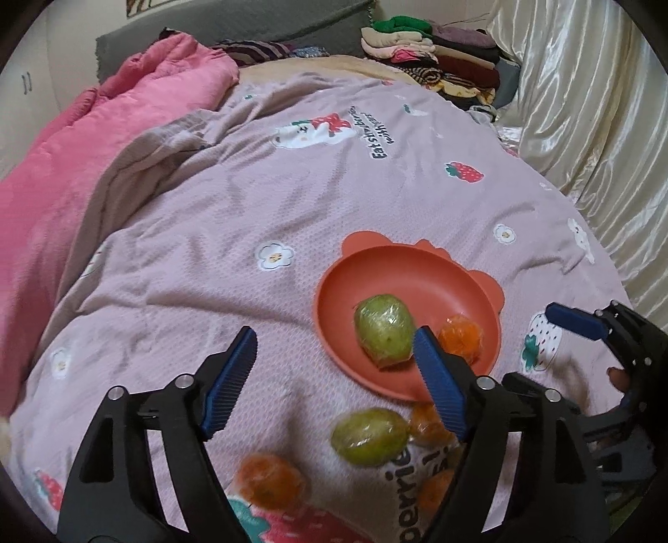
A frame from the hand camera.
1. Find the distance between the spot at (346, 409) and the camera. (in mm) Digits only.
159
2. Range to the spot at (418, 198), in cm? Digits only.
29.8
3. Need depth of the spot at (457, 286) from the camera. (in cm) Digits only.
21.2
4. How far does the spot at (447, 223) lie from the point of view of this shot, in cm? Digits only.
27.3
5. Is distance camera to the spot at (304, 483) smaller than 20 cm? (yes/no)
yes
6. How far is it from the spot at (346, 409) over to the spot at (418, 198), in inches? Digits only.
9.8
